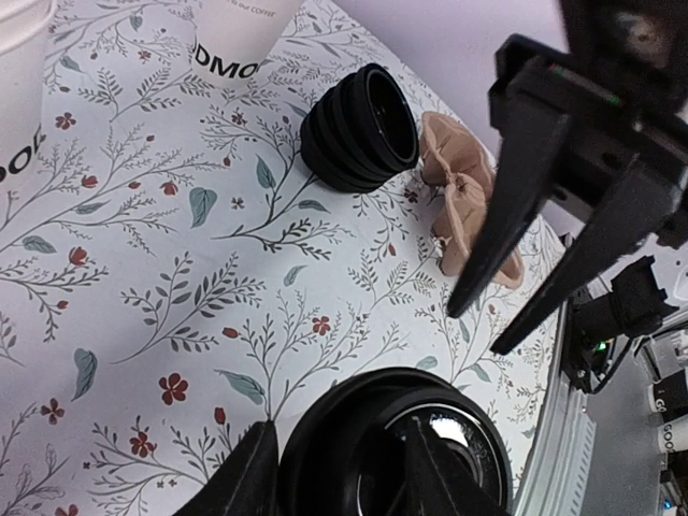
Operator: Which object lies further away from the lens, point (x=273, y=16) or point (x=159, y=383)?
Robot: point (x=273, y=16)
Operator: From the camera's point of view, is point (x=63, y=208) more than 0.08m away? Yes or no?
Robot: yes
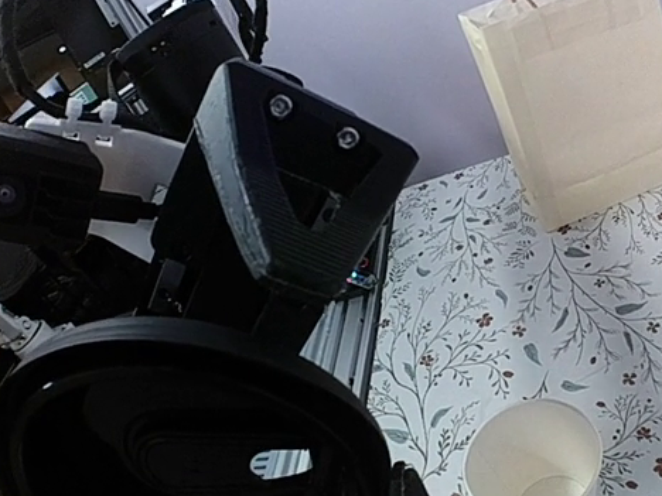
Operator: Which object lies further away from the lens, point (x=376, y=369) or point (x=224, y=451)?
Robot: point (x=376, y=369)
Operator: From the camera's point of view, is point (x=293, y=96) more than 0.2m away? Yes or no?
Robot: no
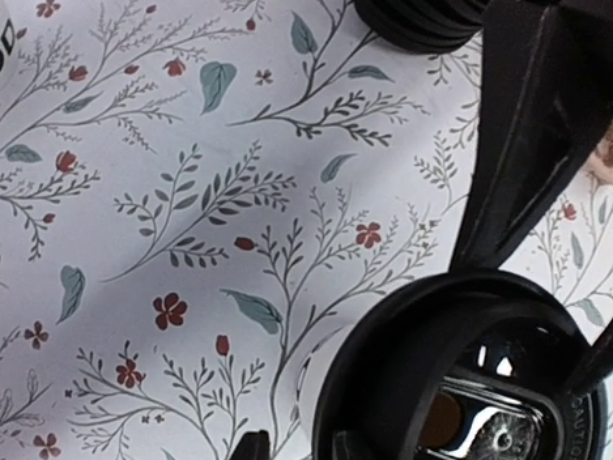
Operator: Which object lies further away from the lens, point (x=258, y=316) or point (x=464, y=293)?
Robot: point (x=258, y=316)
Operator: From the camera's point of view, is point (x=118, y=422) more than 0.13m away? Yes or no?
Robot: yes
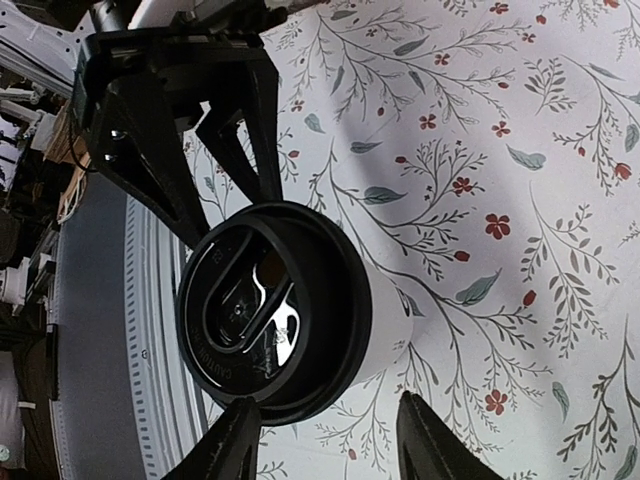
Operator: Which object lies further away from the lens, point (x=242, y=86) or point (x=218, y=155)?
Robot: point (x=218, y=155)
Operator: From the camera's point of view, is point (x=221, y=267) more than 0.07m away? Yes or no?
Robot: yes
